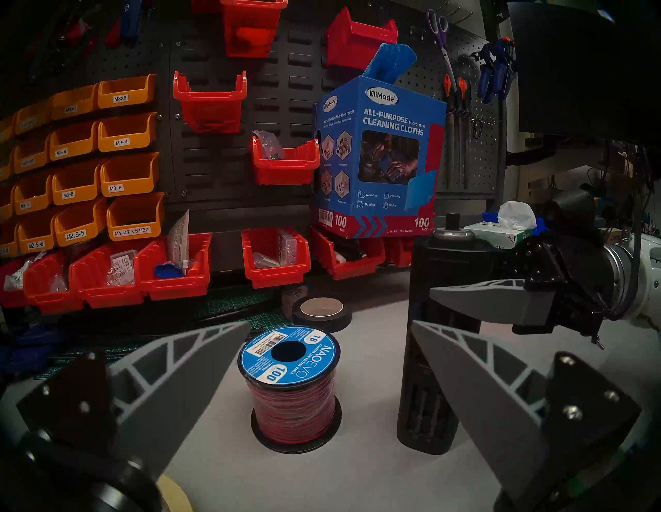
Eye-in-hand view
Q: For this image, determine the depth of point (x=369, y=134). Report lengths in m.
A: 0.355 metres
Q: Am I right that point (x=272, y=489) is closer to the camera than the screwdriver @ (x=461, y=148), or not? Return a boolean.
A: true
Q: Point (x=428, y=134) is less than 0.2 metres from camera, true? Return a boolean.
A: false
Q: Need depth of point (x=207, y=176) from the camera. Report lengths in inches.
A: 19.0 inches
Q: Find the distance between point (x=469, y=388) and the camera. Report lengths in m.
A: 0.071 metres
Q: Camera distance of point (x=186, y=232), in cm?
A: 36.6 centimetres
